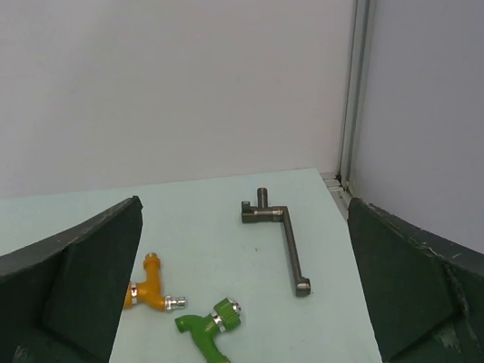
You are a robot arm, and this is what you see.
L/R of the green faucet at (223, 318) w.r.t. gripper	left
the orange faucet at (145, 291) lateral position vs fingertips (inches)	left: 5.7
fingertips to the orange faucet at (145, 291) along approach axis (inches)	3.8
